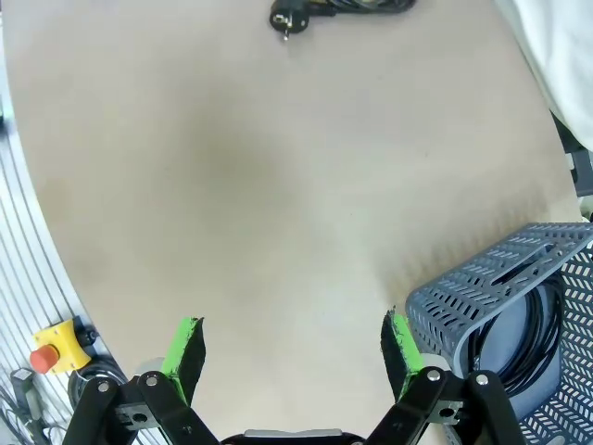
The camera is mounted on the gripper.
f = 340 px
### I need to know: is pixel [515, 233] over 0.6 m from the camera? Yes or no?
no

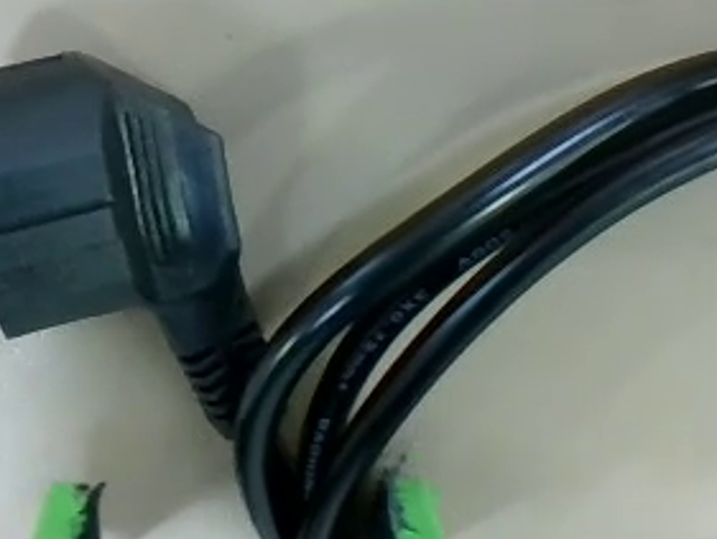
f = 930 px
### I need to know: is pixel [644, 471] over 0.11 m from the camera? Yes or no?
yes

